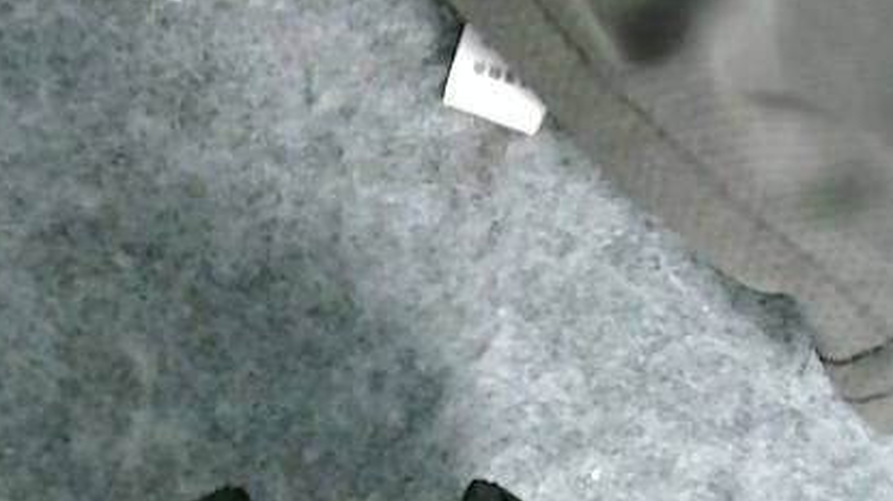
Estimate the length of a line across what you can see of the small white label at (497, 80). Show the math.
True size ≈ 1.2 cm
Opposite edges: (453, 63), (534, 94)
Apparent size = √((534 − 453)² + (94 − 63)²) = 87 px
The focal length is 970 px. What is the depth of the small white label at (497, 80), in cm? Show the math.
Distance from the camera = focal length × true size / apparent size = 970 × 1.2 / 87 = 13.4 cm
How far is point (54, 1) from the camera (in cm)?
13.3
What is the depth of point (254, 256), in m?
0.133
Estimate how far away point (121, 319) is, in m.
0.131
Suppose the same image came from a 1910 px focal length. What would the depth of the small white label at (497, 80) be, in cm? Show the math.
Distance from the camera = focal length × true size / apparent size = 1910 × 1.2 / 87 = 26.3 cm
